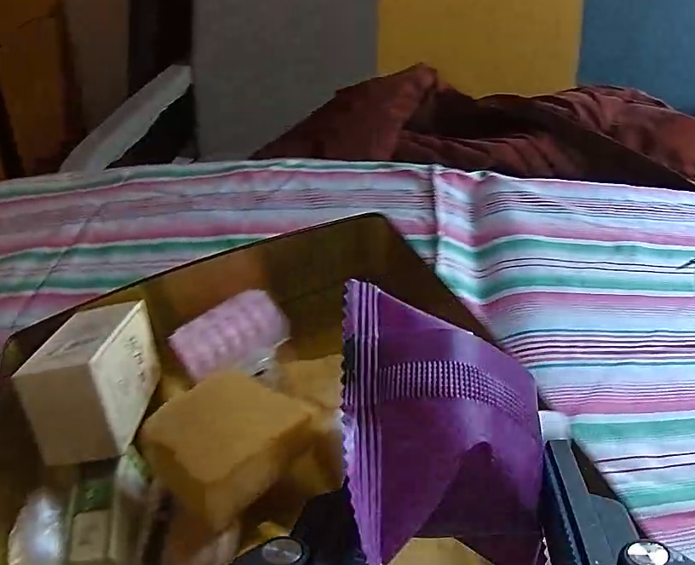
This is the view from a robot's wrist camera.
Seen from the camera, which is farther off, the point at (115, 184) or the point at (448, 502)? The point at (115, 184)
Checking: how far is the point at (585, 221) from my camera right now? 427 mm
What's the distance between the point at (358, 406) and the point at (115, 184)? 551 mm
